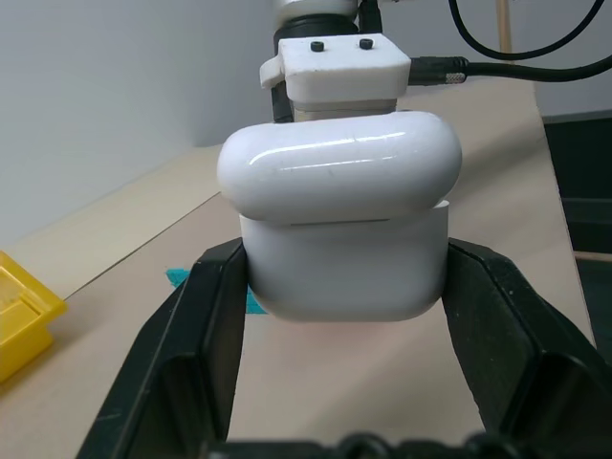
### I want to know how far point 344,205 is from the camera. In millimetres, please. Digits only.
75

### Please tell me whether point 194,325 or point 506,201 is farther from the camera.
point 506,201

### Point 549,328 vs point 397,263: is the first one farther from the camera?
no

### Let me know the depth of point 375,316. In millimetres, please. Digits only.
89

